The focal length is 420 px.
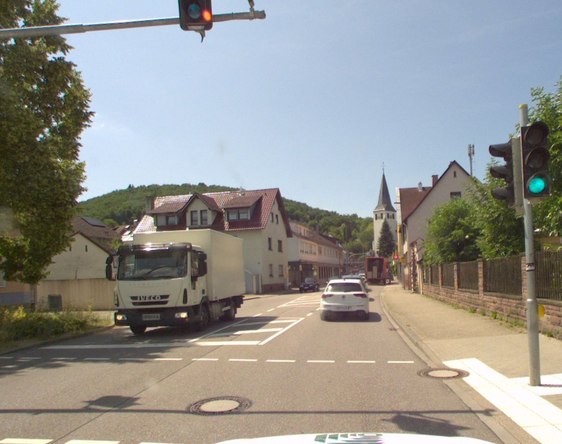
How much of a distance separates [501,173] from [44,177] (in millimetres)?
11152

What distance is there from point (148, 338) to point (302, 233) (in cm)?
5225

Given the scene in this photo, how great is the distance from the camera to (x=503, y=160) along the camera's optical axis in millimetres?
5553

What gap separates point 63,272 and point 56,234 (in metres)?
21.7

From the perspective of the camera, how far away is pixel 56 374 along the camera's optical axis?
714cm

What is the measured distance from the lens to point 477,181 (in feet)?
42.2

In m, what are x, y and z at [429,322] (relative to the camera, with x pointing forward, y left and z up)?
(11.79, -4.47, -2.95)

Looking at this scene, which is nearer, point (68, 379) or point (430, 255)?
point (68, 379)

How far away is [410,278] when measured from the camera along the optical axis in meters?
37.2

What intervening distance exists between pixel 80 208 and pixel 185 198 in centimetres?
3954

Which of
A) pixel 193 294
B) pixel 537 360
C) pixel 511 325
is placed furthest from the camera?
pixel 193 294

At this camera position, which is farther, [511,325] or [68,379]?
[511,325]

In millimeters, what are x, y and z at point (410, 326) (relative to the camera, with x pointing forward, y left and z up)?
(11086, -3651, -2877)

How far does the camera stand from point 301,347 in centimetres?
877

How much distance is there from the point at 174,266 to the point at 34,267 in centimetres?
495

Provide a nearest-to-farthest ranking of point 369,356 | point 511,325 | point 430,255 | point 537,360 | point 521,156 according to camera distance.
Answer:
point 521,156 → point 537,360 → point 369,356 → point 511,325 → point 430,255

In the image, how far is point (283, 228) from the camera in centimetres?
5240

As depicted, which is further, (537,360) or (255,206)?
(255,206)

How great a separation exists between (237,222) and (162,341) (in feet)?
118

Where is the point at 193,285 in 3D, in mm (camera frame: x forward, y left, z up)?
(12185, 2370, -1806)

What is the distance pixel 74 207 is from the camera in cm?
1306

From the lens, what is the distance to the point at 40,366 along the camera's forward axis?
26.3 feet

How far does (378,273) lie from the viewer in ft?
200
